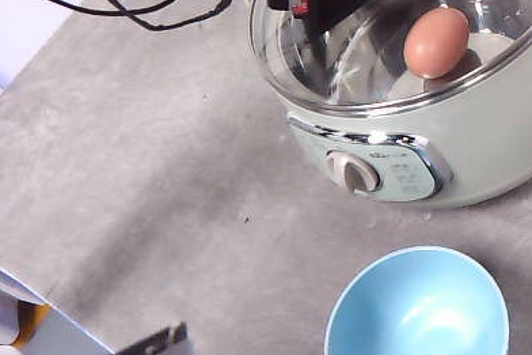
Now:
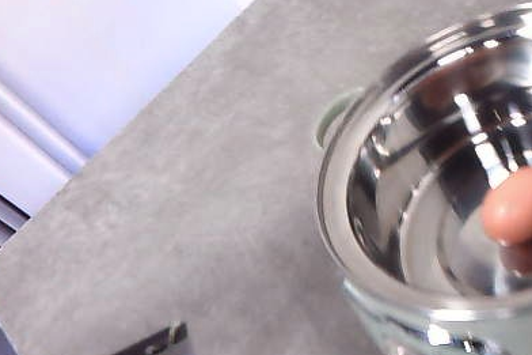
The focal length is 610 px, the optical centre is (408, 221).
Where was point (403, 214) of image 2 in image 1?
[336, 66]
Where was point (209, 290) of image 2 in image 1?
[161, 168]
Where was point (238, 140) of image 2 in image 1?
[169, 35]
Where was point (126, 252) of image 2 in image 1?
[72, 148]
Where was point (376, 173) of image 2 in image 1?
hidden
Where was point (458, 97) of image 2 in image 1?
out of view
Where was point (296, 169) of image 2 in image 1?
[231, 54]
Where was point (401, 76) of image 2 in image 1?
out of view
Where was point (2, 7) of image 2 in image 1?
out of view
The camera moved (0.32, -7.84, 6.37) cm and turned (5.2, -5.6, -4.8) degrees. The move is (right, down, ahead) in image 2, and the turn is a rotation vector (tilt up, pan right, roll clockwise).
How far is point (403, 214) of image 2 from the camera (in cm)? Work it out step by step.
Match in image 1: (336, 66)
Lens distortion: small
Without the rotation = (336, 66) rotated by (-5.2, 5.6, 4.8) degrees = (407, 122)
Parallax in y = 122 - 214 = -92 px
Pixels from centre = 122 - 221 = -99 px
Depth = (focal length * move down - pixels from centre * move ahead) / parallax = (610 * (-7.84) - (-99) * 6.37) / (-92) = (-4782.4 - (-630.63)) / (-92) = -4151.77 / (-92) = 45.1 cm
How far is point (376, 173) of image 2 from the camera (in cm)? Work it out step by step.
Match in image 1: hidden, so can't triangulate
Depth by eye ≈ 43.1 cm
